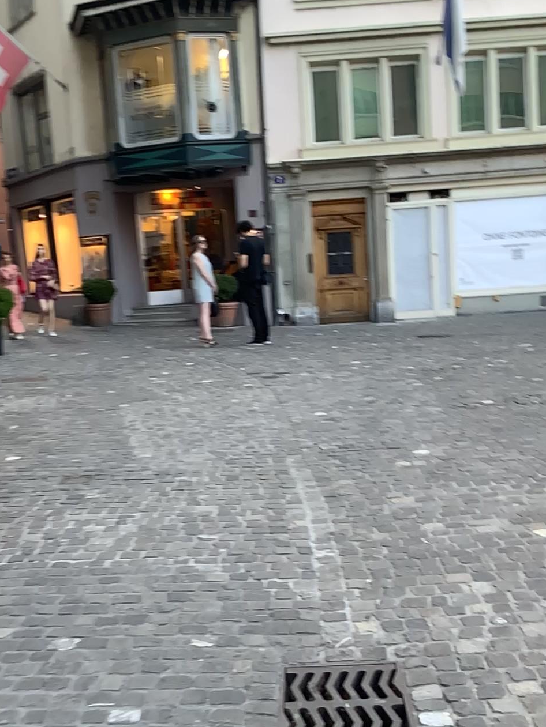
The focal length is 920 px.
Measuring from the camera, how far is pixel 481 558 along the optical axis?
3.89 meters

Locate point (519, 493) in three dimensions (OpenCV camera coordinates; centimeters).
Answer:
(127, 67, 479)

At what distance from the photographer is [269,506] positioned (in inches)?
192

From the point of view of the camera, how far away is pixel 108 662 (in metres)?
3.07

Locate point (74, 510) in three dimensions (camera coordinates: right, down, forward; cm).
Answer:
(-105, 78, 485)

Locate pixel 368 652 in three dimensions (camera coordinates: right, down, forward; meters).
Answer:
(0.32, 0.97, 3.10)

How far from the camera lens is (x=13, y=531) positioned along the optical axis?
4.50m

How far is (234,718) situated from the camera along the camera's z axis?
2.70 m

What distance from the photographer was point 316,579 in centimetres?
381

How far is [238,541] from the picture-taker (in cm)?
434

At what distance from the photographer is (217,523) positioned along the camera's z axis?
4.61 meters

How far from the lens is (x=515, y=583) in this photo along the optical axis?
3.56 m
